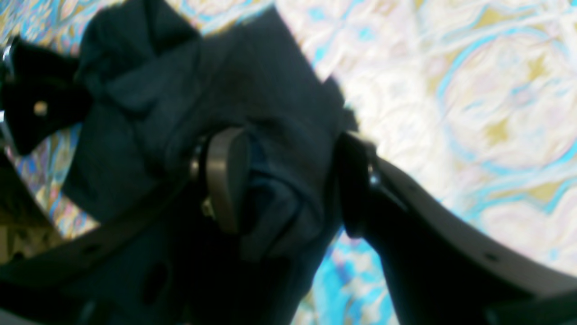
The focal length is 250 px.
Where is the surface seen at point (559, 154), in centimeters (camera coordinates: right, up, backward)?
(15.4, 0.5, -13.7)

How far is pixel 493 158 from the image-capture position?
5.79 inches

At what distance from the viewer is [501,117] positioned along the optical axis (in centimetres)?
14.8

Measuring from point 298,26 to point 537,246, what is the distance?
208 millimetres

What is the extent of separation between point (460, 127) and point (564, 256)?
0.287 ft

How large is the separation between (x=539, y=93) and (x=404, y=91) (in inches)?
2.90

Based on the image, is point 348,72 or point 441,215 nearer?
point 441,215

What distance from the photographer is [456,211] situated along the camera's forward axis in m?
0.15

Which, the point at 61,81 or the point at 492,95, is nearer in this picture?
the point at 492,95

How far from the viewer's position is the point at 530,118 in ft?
0.47

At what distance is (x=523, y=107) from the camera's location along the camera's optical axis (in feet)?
0.48

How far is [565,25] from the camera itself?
0.14 meters

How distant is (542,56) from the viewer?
0.14 m

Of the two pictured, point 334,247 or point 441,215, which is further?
point 334,247

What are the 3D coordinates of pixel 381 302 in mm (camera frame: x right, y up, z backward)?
(59, -88, -156)

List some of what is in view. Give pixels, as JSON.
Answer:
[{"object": "t-shirt", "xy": [217, 82]}]

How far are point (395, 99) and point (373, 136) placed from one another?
0.093 feet

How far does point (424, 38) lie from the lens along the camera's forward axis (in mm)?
165
